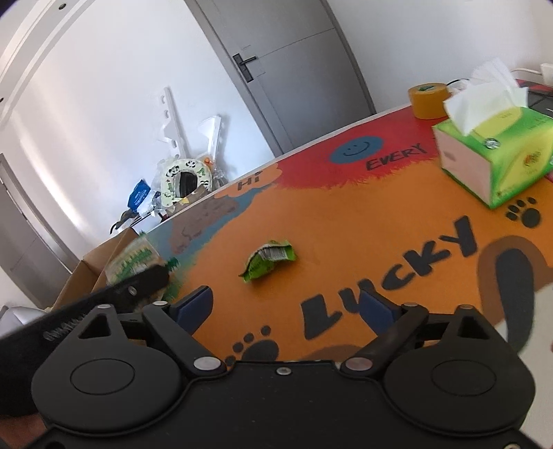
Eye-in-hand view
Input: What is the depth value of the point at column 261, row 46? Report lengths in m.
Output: 1.466 meters
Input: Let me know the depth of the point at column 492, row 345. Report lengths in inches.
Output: 2.0 inches
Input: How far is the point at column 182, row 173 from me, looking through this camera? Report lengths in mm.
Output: 1676 millimeters
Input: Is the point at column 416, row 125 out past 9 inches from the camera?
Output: yes
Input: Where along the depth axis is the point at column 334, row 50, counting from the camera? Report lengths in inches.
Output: 59.5 inches
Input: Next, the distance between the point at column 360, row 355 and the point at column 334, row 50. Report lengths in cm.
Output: 198.3 centimeters
